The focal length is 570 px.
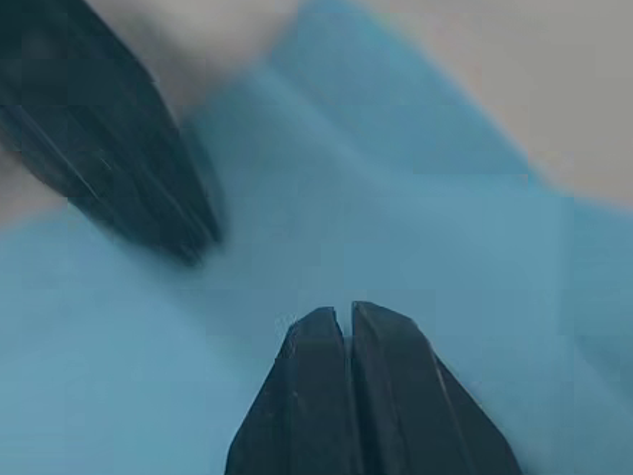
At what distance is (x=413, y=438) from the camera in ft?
0.203

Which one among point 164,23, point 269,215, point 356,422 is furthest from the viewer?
point 164,23

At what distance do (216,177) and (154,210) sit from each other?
0.076ft

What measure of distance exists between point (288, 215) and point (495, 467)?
0.073m

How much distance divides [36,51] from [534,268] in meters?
0.103

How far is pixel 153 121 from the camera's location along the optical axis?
11.3 cm

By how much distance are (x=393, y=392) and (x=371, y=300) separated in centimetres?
4.0

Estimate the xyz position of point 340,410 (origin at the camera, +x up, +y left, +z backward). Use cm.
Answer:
(-2.1, -0.3, -6.6)

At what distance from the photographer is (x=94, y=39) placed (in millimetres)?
112

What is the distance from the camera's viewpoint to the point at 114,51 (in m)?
0.113

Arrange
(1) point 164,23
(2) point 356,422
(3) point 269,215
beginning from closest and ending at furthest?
(2) point 356,422
(3) point 269,215
(1) point 164,23

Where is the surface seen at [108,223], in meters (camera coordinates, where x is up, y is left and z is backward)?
(0.003, 0.042, -0.113)

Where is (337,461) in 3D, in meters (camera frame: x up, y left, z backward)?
(-0.024, -0.002, -0.060)

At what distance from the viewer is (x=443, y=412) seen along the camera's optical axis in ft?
0.214

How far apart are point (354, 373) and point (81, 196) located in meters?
0.069

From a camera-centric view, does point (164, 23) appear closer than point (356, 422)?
No

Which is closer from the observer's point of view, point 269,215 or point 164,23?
point 269,215

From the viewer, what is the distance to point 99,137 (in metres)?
0.110

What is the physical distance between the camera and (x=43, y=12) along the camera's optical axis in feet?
0.359

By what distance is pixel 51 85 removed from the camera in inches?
4.28

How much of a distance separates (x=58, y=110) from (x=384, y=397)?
3.32 inches

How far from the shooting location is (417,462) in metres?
0.060
